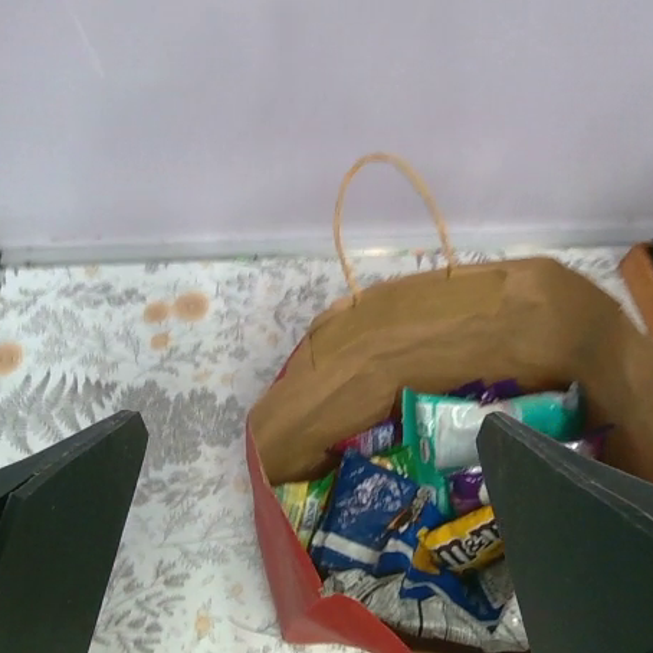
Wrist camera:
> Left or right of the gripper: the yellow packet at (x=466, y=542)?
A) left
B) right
B
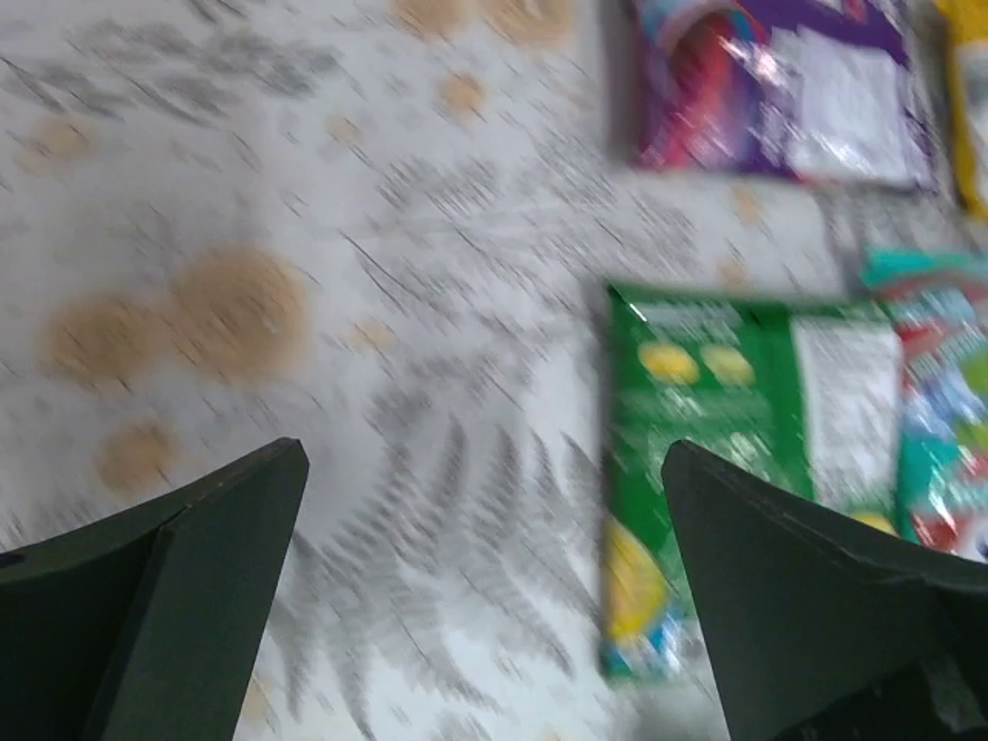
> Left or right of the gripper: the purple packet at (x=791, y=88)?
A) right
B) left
A
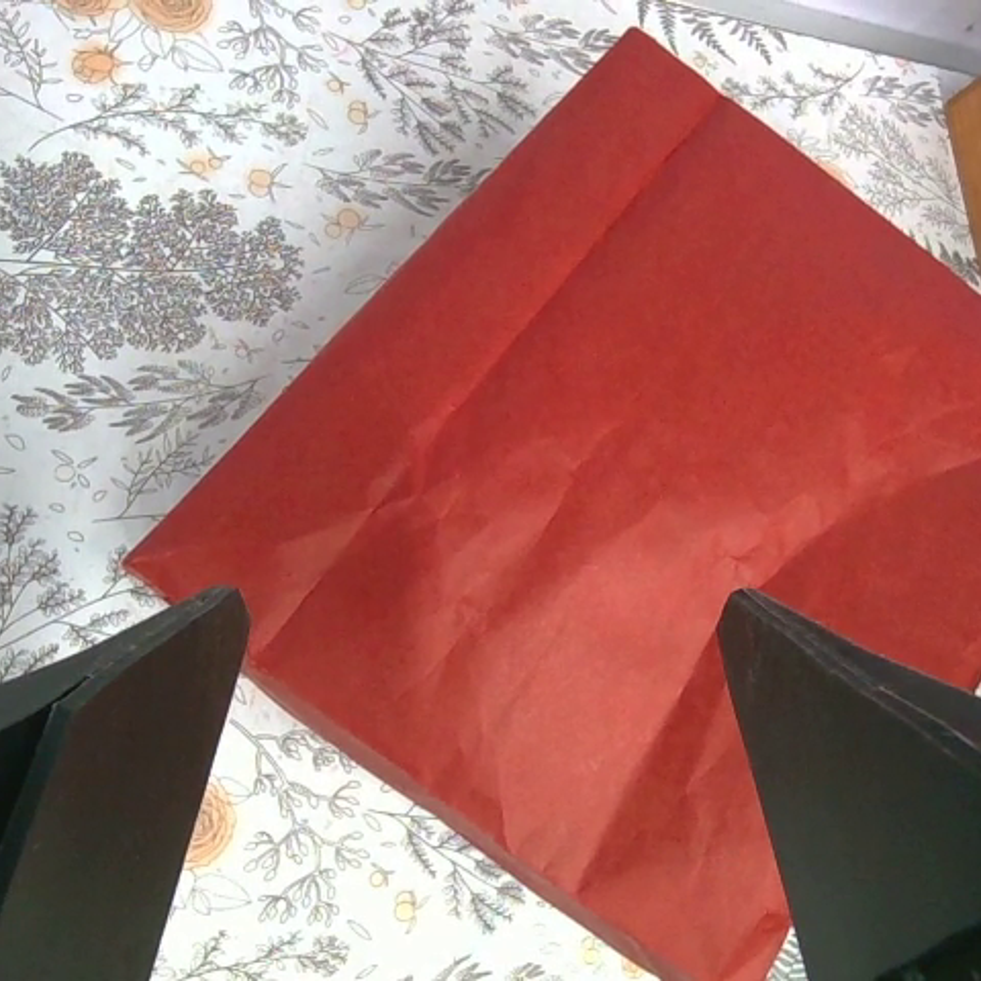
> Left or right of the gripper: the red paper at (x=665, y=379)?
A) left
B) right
B
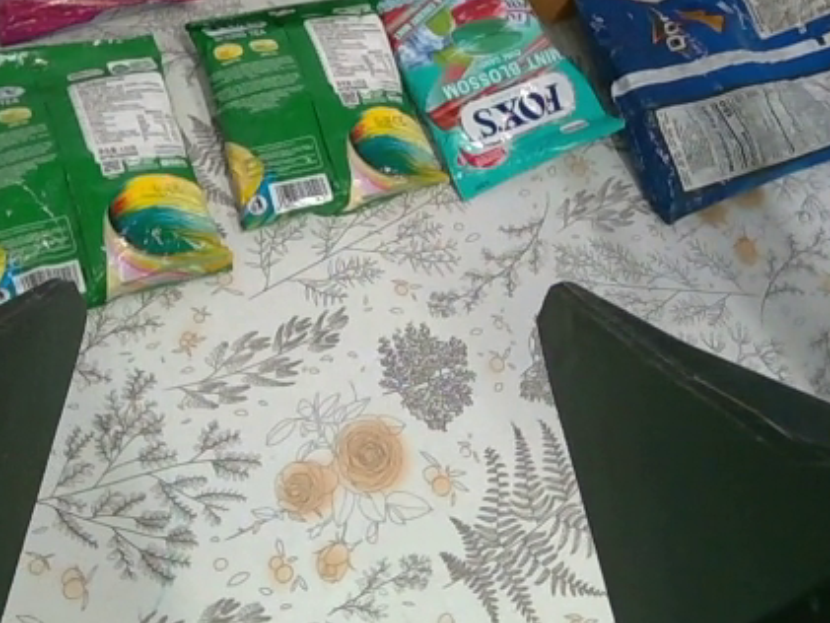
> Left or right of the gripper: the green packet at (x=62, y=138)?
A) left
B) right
A
